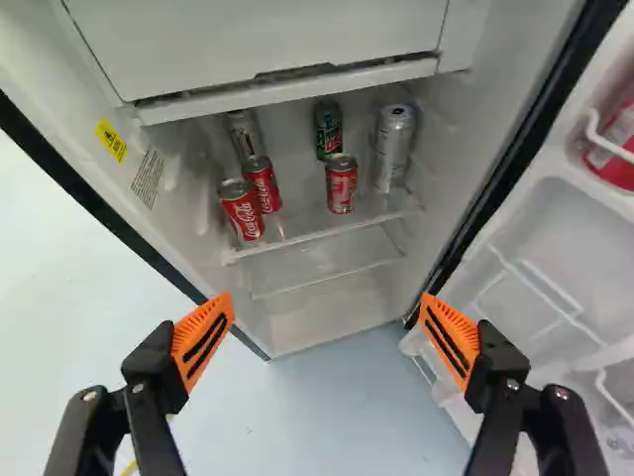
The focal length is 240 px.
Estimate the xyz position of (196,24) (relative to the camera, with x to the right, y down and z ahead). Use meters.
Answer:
(-0.108, -0.185, 0.189)

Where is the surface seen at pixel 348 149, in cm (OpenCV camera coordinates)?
(5.4, -26.0, 61.7)

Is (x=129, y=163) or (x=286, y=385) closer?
(x=129, y=163)

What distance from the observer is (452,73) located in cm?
31.5

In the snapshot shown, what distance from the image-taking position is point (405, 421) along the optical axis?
1.909 ft

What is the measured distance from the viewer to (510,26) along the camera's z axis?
0.227 m

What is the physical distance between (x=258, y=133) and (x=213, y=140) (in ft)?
0.403

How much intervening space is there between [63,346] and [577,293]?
124.0 centimetres

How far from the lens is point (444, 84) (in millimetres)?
332

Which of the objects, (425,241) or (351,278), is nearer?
(425,241)

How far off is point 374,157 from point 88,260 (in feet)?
3.930

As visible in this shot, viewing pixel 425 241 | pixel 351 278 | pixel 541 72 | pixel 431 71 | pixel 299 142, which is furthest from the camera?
pixel 351 278

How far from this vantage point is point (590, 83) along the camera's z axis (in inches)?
6.06

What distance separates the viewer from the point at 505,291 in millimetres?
287

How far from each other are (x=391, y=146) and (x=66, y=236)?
1.436m

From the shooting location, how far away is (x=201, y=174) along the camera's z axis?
1.368 ft

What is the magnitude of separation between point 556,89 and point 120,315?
3.768 feet

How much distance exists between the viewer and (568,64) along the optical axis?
0.620ft

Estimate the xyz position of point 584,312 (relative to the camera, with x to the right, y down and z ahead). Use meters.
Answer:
(0.248, 0.062, 0.221)

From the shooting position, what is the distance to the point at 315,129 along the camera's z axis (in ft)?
1.743

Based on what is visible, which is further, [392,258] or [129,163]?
[392,258]

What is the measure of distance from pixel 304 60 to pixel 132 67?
155 millimetres

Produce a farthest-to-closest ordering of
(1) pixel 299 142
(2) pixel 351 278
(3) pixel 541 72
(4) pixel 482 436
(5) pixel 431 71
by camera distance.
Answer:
(2) pixel 351 278 → (1) pixel 299 142 → (5) pixel 431 71 → (3) pixel 541 72 → (4) pixel 482 436
